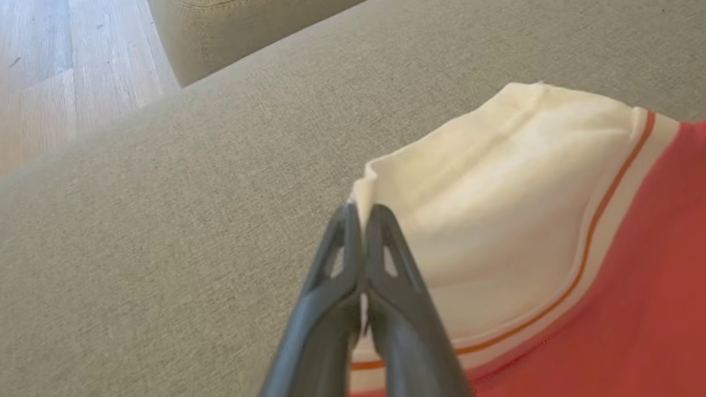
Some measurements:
Where along the depth axis is point <303, 81>, counting from the camera? Answer in centimetres.

~29.0cm

Please report the distance between the lens and point <214, 218>. Answer in centimetres.

~23.5cm

depth of point <45, 43>
Answer in centimetres.

~115.7cm

Can you tell how far point <71, 194> is from the camera? Answer in centimetres.

~27.8cm

Please report the distance between the lens and point <316, 52>. Answer in centimetres.

~31.2cm

Range to point <216, 220>? Answer in centimetres.

~23.4cm

Please report the distance between the lens and point <278, 265>. Answer in centimetres.

~21.0cm

